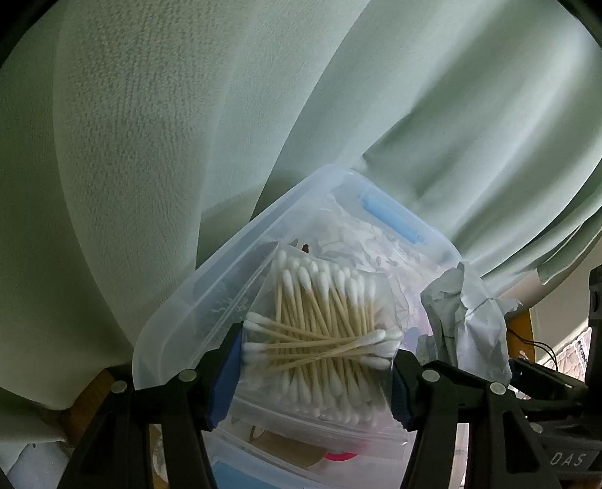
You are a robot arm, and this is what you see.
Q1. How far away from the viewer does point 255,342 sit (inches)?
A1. Estimated at 3.8 in.

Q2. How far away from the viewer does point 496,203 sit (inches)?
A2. Estimated at 15.4 in.

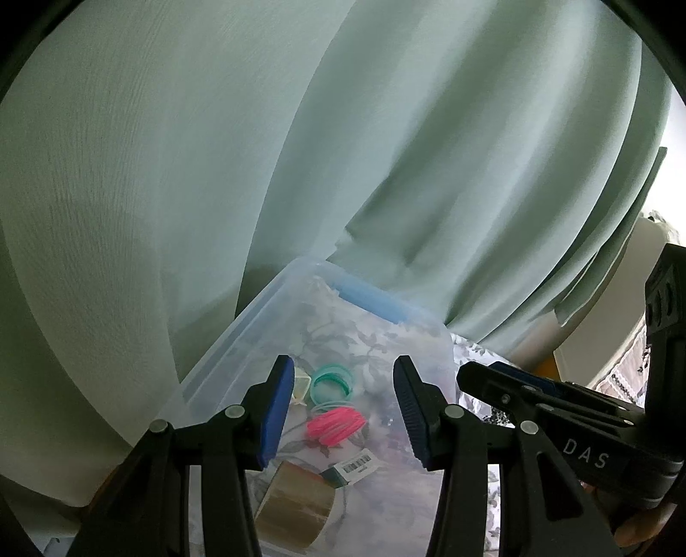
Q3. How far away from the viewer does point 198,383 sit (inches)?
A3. Estimated at 6.0 in.

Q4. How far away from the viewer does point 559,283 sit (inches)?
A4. Estimated at 16.1 in.

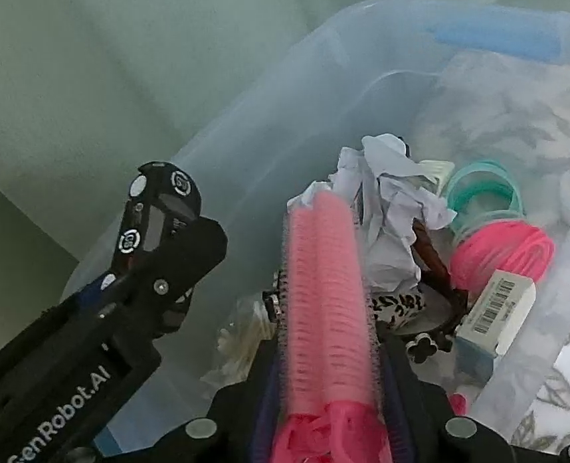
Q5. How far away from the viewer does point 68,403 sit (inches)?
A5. Estimated at 2.5 in.

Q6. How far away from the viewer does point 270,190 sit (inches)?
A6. Estimated at 10.3 in.

